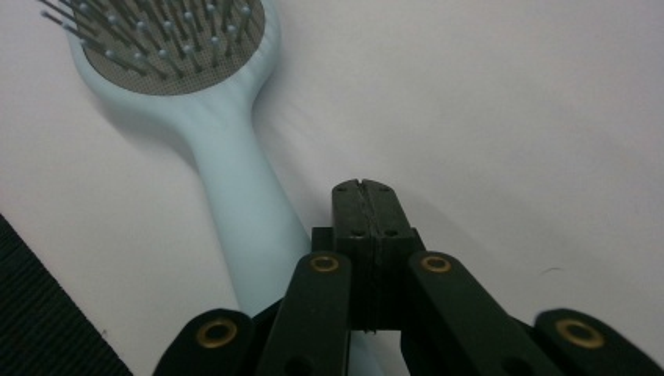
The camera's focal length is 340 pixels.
- Work out how far the pale blue handle at (252, 212) is from the camera's viewpoint. Give it in cm. Format: JSON
- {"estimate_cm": 12.6}
- What's the depth to the spot at pixel (149, 307) in cm? Format: JSON
- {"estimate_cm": 13.6}
- Of the two, the spot at pixel (436, 47) and the spot at pixel (135, 43), which one is farther back? Format: JSON
- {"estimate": "spot at pixel (436, 47)"}
